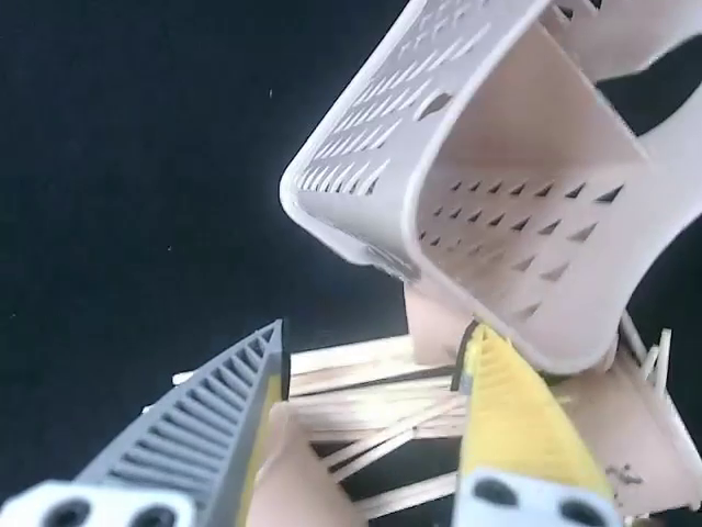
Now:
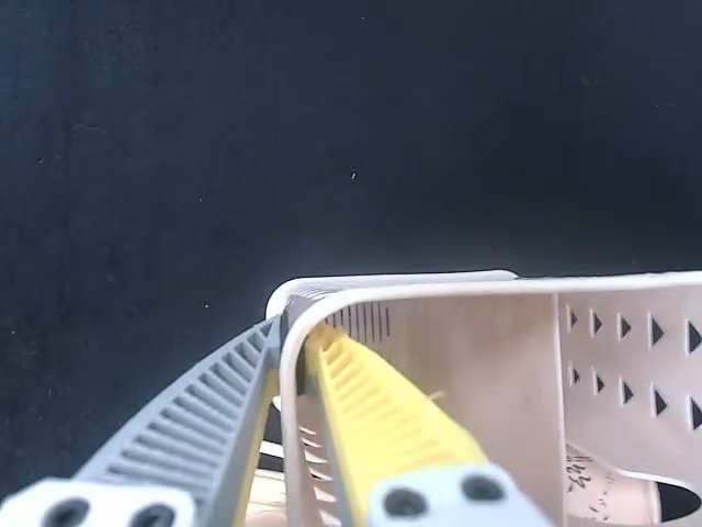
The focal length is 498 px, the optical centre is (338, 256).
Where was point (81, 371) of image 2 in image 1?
[65, 347]
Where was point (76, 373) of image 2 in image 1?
[62, 351]
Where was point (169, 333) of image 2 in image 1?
[126, 293]
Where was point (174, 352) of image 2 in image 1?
[136, 308]
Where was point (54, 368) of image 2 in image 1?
[42, 352]
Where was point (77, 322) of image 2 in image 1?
[48, 308]
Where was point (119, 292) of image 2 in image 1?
[73, 272]
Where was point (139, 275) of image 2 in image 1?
[85, 252]
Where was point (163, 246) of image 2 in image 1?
[97, 221]
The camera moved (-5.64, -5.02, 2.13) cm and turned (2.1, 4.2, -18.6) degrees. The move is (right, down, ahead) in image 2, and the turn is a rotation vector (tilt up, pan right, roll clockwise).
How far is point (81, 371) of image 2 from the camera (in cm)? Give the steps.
In image 1: (65, 347)
Lens distortion: small
With the camera's turn undone = (65, 347) rotated by (-2.1, -4.2, 18.6) degrees = (-4, 267)
Shift in y = 267 − 371 = -104 px
Pixels from centre = 267 − 256 = 11 px
Depth = (focal length × move down − pixels from centre × move ahead) ÷ shift = (498 × (-5.02) − 11 × 2.13) ÷ (-104) = (-2499.96 − 23.43) ÷ (-104) = -2523.39 ÷ (-104) = 24.3 cm
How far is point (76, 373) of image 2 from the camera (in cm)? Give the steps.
In image 1: (62, 351)
Lens distortion: small
With the camera's turn undone = (62, 351) rotated by (-2.1, -4.2, 18.6) degrees = (-9, 270)
Shift in y = 270 − 373 = -103 px
Pixels from centre = 270 − 256 = 14 px
Depth = (focal length × move down − pixels from centre × move ahead) ÷ shift = (498 × (-5.02) − 14 × 2.13) ÷ (-103) = (-2499.96 − 29.82) ÷ (-103) = -2529.78 ÷ (-103) = 24.6 cm
